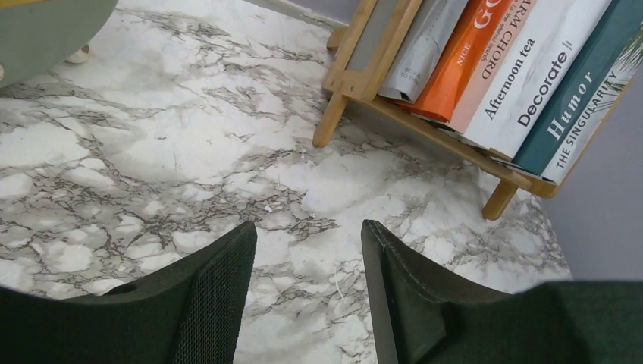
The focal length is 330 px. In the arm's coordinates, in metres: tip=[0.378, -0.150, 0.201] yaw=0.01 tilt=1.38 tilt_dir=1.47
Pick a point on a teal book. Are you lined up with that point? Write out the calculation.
Teal book: pixel (617, 26)
Going straight down, the gripper lands at: (205, 289)
Gap right in the image ≈ 0.328 m
Gap up in the image ≈ 0.262 m
Image right, in the arm's axes = (cos(yaw), sin(yaw)) = (cos(0.01), sin(0.01)) = (1.000, 0.010)
Image up, in the arm's axes = (-sin(yaw), cos(yaw)) = (-0.010, 1.000)
Move = gap right × image right + gap up × image up = 0.328 × (1.000, 0.010) + 0.262 × (-0.010, 1.000) = (0.325, 0.265) m
Target = tip + move = (0.378, -0.150) + (0.325, 0.265) = (0.703, 0.115) m
Length of the move = √(0.325² + 0.265²) = 0.419 m
Lined up (within 0.02 m)? 0.419 ≥ 0.02, so no
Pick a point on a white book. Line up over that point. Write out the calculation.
White book: pixel (563, 19)
Going straight down, the gripper lands at: (205, 289)
Gap right in the image ≈ 0.271 m
Gap up in the image ≈ 0.264 m
Image right, in the arm's axes = (cos(yaw), sin(yaw)) = (cos(0.01), sin(0.01)) = (1.000, 0.010)
Image up, in the arm's axes = (-sin(yaw), cos(yaw)) = (-0.010, 1.000)
Move = gap right × image right + gap up × image up = 0.271 × (1.000, 0.010) + 0.264 × (-0.010, 1.000) = (0.268, 0.267) m
Target = tip + move = (0.378, -0.150) + (0.268, 0.267) = (0.646, 0.117) m
Length of the move = √(0.268² + 0.267²) = 0.378 m
Lined up already (within 0.02 m)? 0.378 ≥ 0.02, so no
